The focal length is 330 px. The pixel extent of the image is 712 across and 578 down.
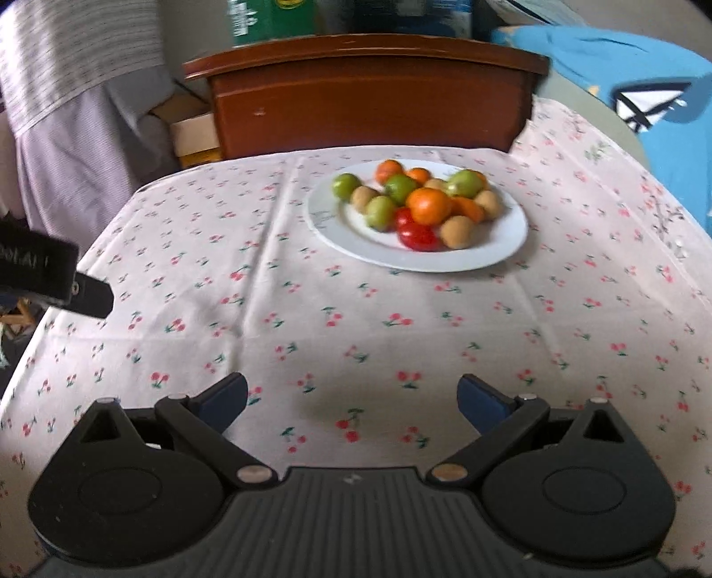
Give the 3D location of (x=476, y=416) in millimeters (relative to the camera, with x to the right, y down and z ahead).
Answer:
(44, 41, 105)

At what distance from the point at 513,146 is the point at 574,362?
1.169 ft

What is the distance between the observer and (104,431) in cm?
6.4

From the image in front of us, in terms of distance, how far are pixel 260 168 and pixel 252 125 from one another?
6.9 centimetres

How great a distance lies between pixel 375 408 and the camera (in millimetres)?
163

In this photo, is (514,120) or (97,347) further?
(514,120)

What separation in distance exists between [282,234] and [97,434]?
0.800 feet

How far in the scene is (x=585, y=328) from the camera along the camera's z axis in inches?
7.39

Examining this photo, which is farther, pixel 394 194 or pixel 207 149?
pixel 207 149

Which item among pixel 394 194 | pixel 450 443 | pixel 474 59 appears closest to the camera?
pixel 450 443

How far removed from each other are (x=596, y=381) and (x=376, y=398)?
137 millimetres

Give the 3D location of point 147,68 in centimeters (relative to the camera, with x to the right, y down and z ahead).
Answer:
(-41.0, -46.1, 44.4)

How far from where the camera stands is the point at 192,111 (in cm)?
60.8

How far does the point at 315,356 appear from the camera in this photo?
0.189m

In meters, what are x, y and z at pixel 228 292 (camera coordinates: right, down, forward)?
(-0.092, -0.005, 0.235)

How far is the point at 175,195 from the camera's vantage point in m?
0.372

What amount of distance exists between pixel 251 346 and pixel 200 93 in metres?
0.821

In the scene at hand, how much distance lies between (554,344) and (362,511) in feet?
0.611

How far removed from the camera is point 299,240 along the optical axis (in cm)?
27.8

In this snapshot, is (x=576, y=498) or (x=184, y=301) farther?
(x=184, y=301)

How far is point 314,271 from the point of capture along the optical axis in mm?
247

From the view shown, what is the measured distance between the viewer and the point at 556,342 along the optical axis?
18.3cm

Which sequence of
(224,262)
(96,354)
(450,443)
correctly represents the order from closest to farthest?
(450,443), (96,354), (224,262)
